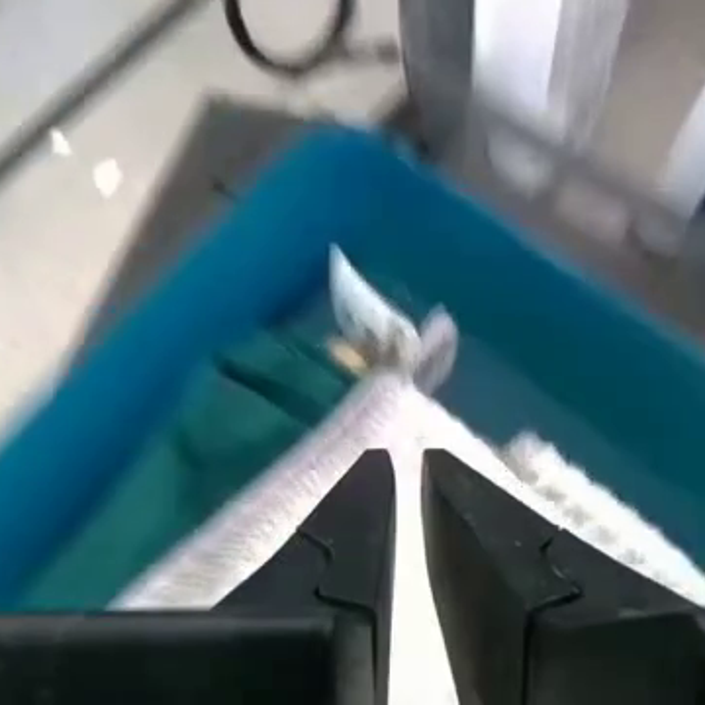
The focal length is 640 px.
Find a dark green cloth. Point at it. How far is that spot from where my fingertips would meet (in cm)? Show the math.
Where the fingertips would meet: at (399, 470), depth ~ 11.0 cm
Dark green cloth: at (263, 392), depth ~ 16.4 cm
Ahead = object depth - fingertip depth = 16.4 - 11.0 = 5.4 cm
Right of the fingertips ~ -3.0 cm
Down from the fingertips ~ -1.1 cm
Total distance = sqrt(ahead**2 + right**2 + down**2) = sqrt(5.4**2 + (-3.0)**2 + (-1.1)**2) = 6.3 cm
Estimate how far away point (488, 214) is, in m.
0.159
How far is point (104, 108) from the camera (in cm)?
142.0
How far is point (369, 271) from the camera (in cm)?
22.1
